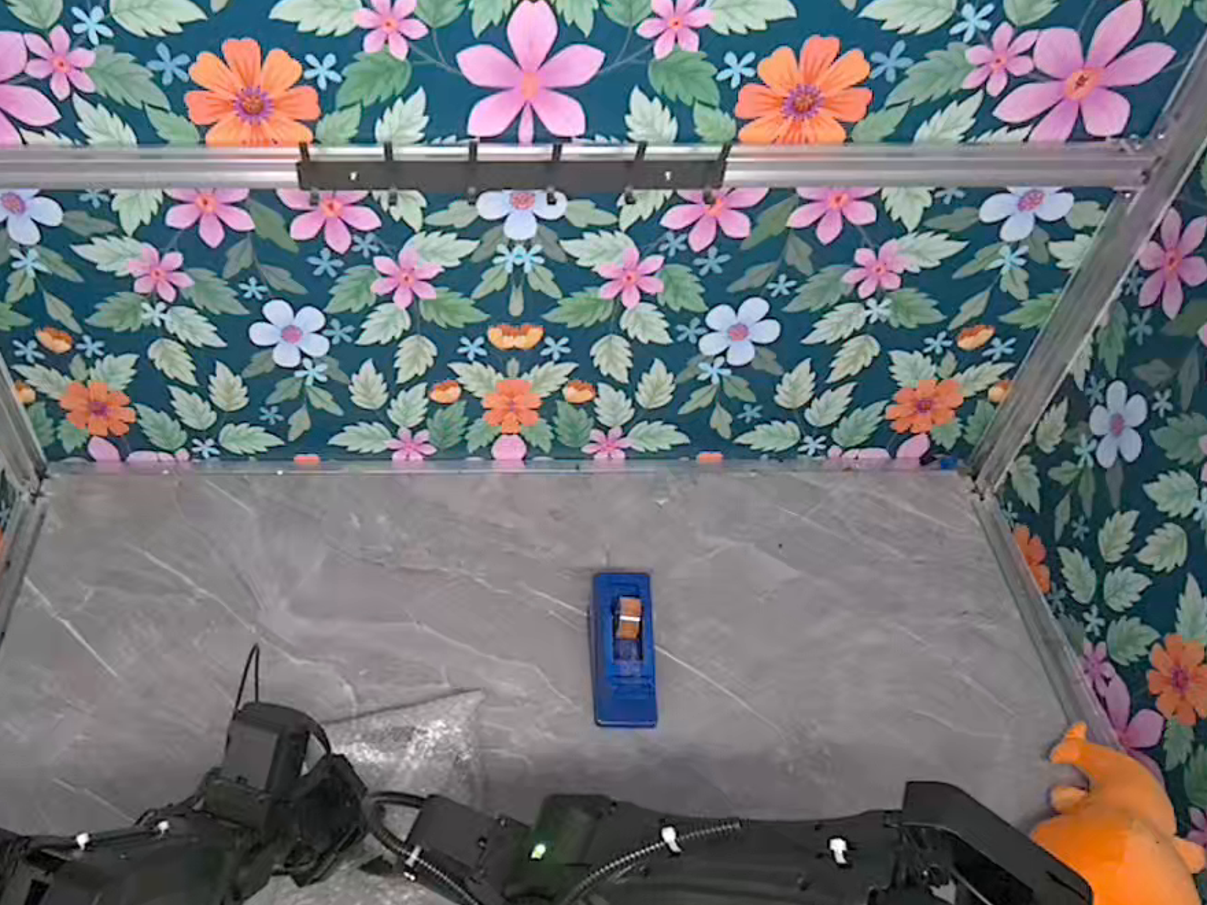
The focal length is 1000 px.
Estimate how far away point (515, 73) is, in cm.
89.8
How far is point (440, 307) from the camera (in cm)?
110.0
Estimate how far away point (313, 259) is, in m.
1.046
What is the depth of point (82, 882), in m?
0.482
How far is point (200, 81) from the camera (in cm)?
89.7
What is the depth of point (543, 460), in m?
1.255
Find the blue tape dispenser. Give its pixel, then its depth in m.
(622, 602), 1.011 m
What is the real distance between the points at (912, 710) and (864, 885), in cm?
58.9
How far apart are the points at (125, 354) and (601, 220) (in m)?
0.546
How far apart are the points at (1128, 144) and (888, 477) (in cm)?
42.2
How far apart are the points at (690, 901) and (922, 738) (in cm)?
56.9
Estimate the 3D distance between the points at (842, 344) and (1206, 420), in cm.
35.0
